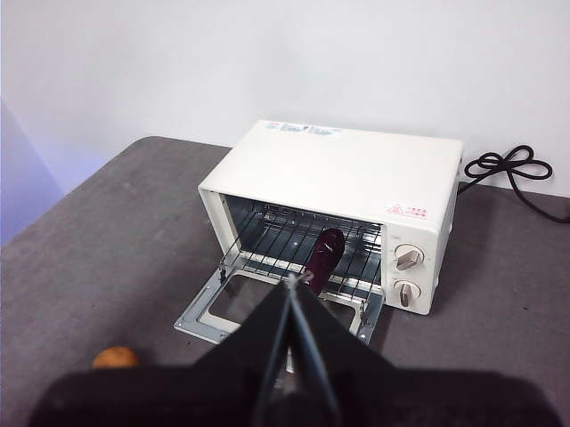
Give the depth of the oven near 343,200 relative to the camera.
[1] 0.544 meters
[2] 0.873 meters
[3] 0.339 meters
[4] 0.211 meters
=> [1]
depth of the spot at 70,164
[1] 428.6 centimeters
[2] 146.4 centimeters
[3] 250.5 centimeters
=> [2]
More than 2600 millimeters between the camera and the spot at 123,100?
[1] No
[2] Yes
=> [1]
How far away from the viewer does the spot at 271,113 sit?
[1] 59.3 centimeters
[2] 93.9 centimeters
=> [2]
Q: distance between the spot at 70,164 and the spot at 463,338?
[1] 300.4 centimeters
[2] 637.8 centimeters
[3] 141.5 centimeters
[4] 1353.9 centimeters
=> [3]
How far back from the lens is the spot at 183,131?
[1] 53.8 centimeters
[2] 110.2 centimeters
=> [2]
